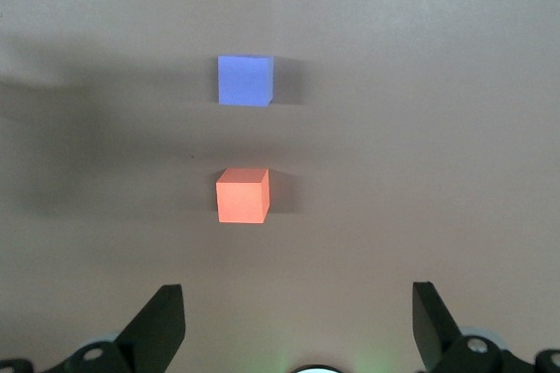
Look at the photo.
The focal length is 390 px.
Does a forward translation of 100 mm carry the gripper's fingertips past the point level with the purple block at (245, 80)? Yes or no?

no

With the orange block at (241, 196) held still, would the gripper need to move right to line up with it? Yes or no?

no

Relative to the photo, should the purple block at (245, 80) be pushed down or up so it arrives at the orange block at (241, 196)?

down

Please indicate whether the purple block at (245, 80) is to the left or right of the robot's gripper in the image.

left

